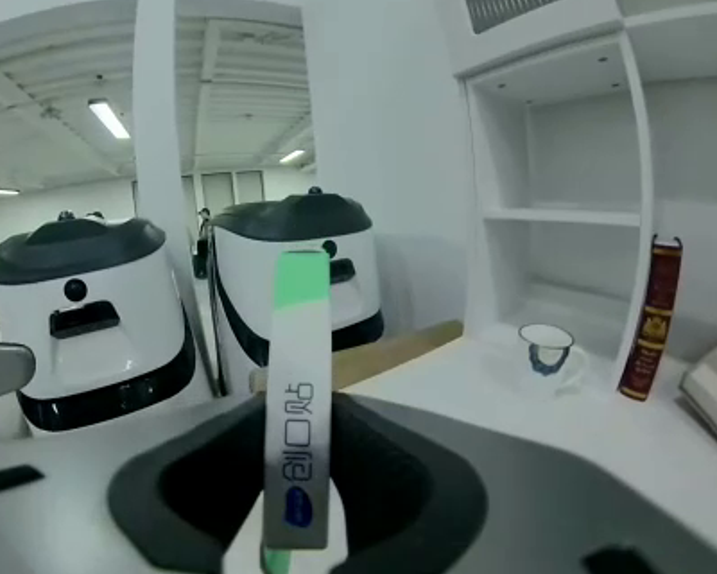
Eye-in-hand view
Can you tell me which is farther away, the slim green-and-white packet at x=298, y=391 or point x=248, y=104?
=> Point x=248, y=104
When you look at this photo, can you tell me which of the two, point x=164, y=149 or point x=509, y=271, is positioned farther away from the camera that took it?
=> Point x=164, y=149
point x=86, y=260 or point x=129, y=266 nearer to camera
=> Point x=86, y=260
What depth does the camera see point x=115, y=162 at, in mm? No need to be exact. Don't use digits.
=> Three thousand ninety-two millimetres
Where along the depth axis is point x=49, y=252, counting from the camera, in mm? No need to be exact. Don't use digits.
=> Three hundred fifty-nine millimetres
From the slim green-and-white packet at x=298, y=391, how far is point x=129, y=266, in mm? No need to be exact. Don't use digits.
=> Six hundred seventy-eight millimetres
